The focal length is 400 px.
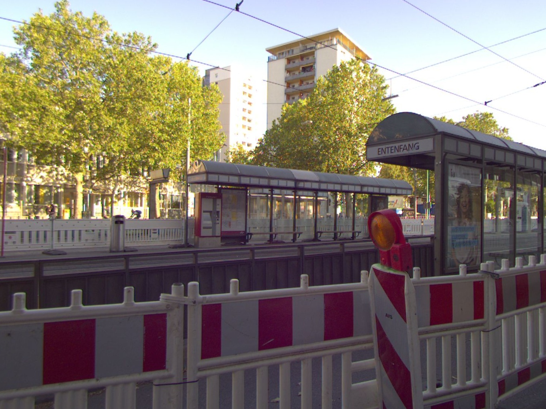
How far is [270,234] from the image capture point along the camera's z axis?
1753 centimetres

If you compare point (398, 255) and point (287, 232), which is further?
point (287, 232)

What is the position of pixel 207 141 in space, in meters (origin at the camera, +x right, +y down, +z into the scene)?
(-6.46, -5.95, 39.30)

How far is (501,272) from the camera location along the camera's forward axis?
8.69 meters

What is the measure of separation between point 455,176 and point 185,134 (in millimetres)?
28881

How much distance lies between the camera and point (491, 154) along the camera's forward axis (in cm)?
779

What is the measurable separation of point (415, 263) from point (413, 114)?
2543mm

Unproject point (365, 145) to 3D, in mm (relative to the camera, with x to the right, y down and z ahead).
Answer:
(1833, -1126, 7865)

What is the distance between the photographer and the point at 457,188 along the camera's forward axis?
7.00m

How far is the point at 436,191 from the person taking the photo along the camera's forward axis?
6.69 meters

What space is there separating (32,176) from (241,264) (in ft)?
117

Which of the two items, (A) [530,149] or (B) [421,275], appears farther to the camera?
(A) [530,149]

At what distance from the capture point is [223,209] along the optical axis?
15736 mm

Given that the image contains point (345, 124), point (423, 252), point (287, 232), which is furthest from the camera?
point (345, 124)

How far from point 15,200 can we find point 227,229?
100 ft

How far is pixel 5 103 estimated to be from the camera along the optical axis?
84.4ft

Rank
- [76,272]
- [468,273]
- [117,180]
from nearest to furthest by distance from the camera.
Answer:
[468,273]
[76,272]
[117,180]

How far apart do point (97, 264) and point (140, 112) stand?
2313 cm

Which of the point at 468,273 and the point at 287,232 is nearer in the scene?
the point at 468,273

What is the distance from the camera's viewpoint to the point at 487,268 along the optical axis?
9233mm

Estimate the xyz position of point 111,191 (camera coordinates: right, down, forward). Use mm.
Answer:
(-17114, -1271, 42341)

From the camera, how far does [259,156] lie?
56010mm

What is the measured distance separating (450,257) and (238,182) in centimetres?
1055
